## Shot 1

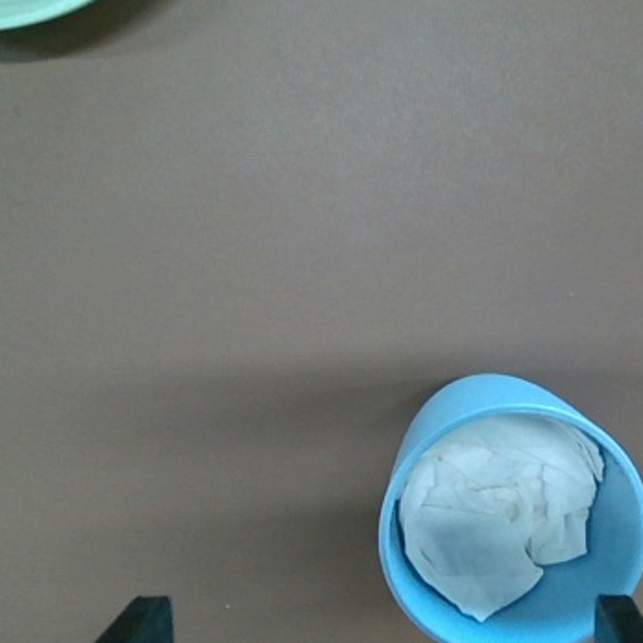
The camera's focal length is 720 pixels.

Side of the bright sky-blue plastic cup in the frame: right.
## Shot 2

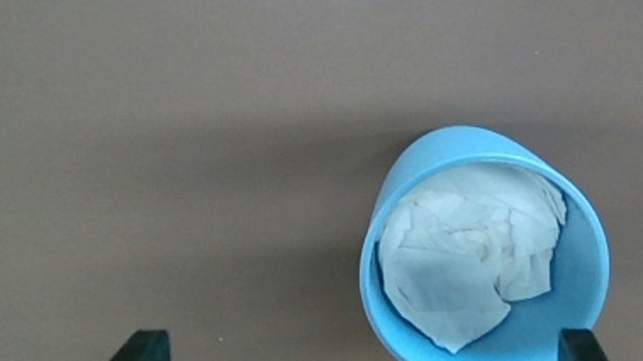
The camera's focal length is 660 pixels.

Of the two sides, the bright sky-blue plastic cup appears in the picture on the right.
